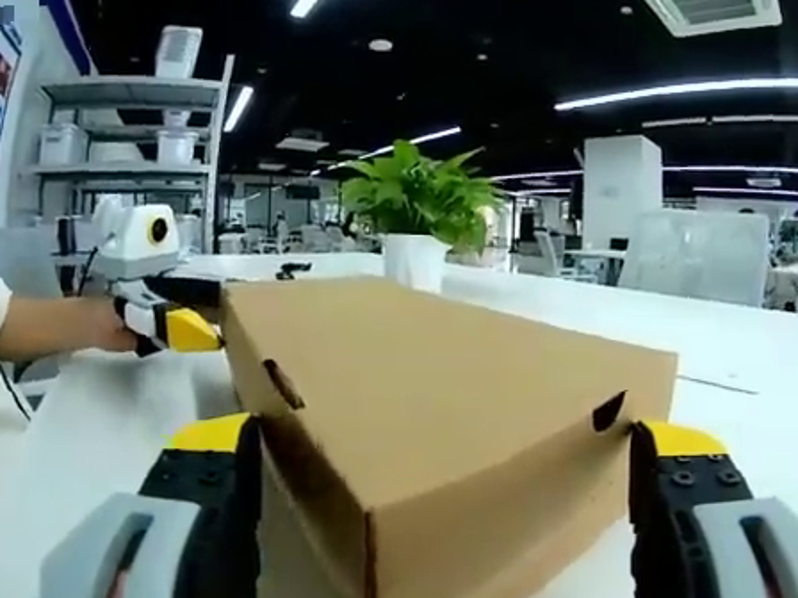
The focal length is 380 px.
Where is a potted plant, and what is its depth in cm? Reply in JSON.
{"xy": [424, 203], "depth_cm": 76.5}
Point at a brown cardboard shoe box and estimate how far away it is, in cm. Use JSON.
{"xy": [447, 470], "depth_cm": 7.0}
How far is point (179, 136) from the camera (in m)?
1.938
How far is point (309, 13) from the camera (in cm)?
229.7
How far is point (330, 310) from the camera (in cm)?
21.1
